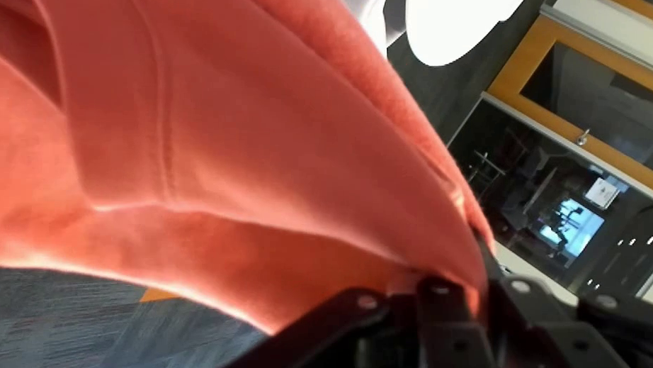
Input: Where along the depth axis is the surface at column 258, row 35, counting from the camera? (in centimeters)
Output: Around 14.1 cm
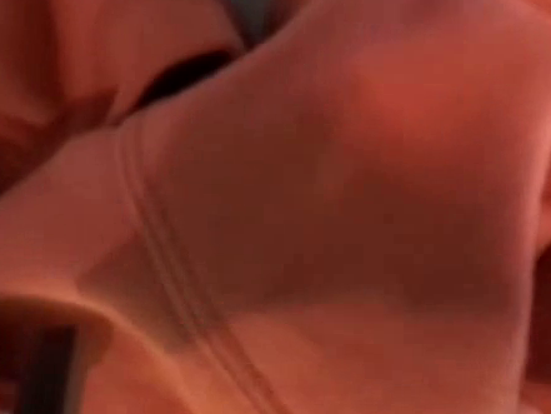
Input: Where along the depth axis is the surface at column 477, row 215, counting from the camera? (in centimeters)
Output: Around 14.6 cm
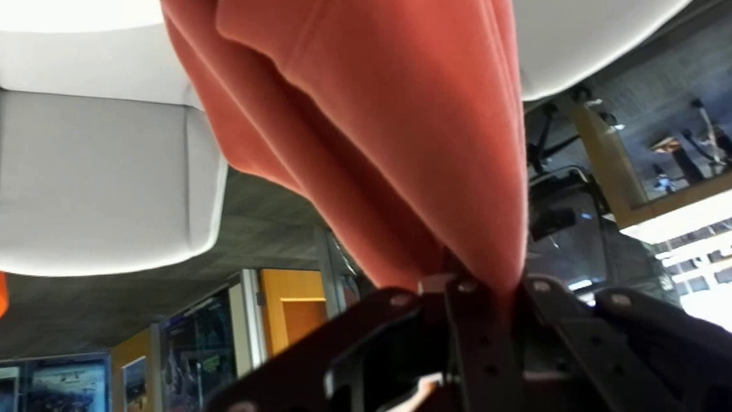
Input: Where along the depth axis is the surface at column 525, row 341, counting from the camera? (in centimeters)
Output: Around 12.0 cm
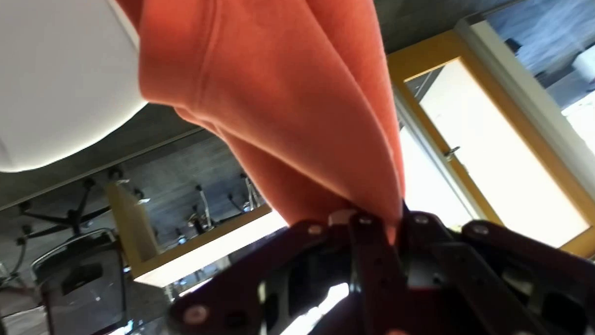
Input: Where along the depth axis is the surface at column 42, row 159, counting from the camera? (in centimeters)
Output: Around 89.1 cm
